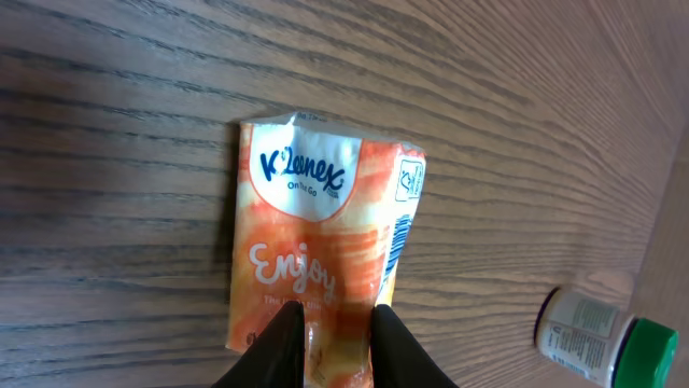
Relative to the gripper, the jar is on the right.
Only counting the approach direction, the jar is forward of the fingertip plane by 0.128 m.
